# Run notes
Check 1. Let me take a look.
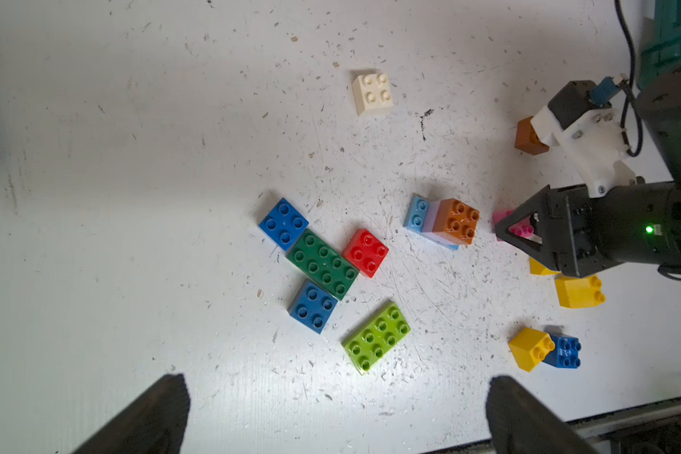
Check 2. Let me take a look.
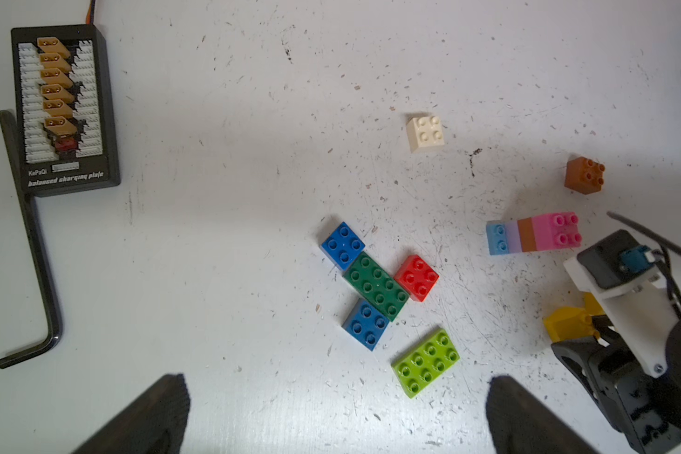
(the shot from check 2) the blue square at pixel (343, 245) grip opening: 32 mm
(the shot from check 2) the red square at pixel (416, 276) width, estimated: 36 mm
